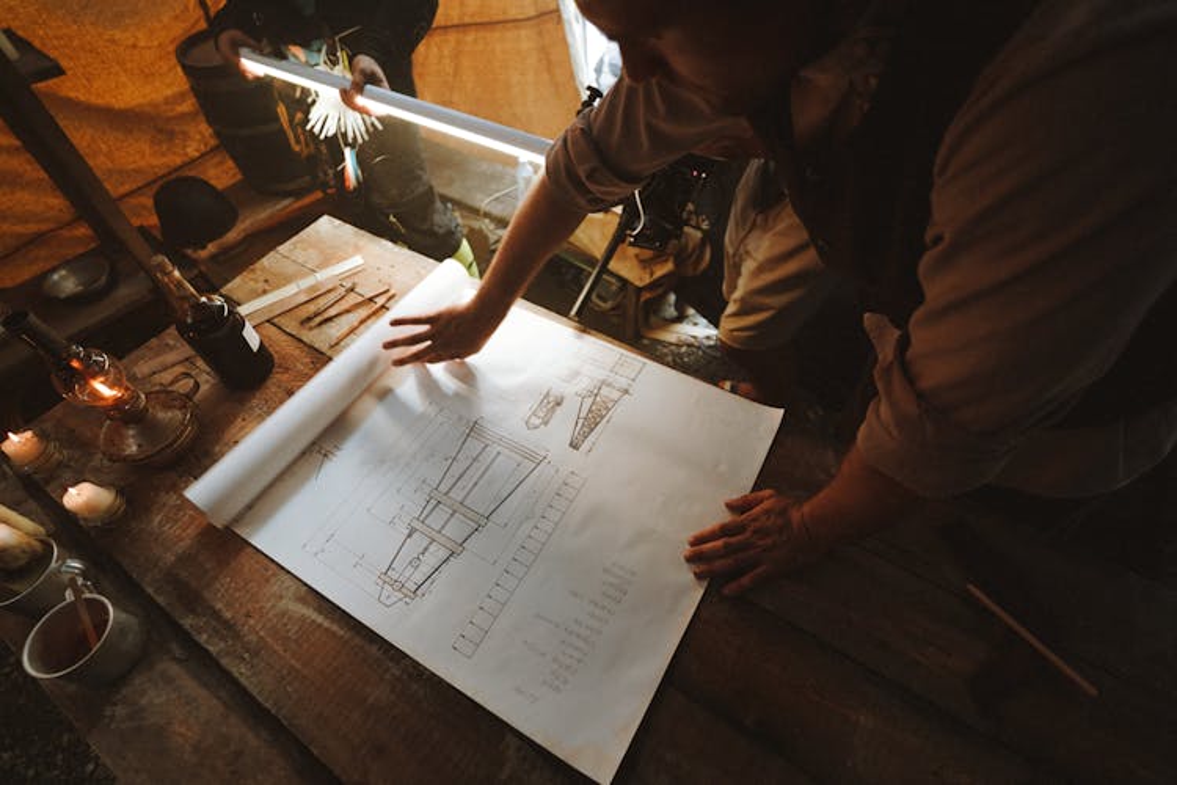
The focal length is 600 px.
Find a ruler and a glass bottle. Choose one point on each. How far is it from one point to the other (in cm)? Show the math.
Ruler: at (262, 310), depth ≈ 95.4 cm
Glass bottle: at (214, 330), depth ≈ 79.0 cm
Gap in the image plane ≈ 5.5 cm
Depth gap = 95.4 - 79.0 = 16.4 cm
Total distance = √(gap in the image plane² + depth gap²) = √(5.5² + 16.4²) = 17.3 cm
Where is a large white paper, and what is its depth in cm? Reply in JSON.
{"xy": [513, 517], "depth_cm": 70.7}
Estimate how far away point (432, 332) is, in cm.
84.2
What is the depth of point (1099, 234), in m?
0.387
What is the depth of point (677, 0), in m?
0.426
